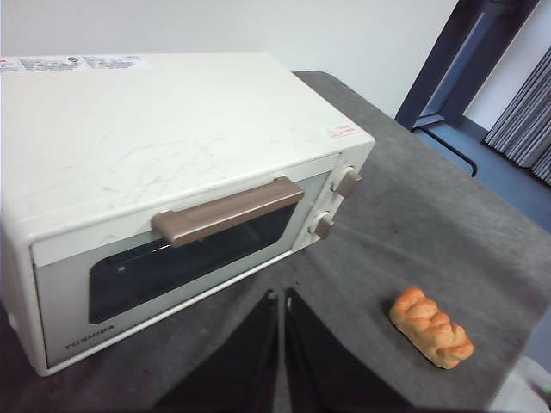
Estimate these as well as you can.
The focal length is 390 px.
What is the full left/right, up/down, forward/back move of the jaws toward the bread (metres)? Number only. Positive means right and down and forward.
[0.193, 0.247, 0.281]
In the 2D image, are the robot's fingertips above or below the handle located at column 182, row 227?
below
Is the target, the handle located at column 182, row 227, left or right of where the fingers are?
left
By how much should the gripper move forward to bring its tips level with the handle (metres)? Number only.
0.149
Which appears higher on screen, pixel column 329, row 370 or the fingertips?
the fingertips
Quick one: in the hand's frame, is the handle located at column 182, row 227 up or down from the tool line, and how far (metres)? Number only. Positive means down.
0.039
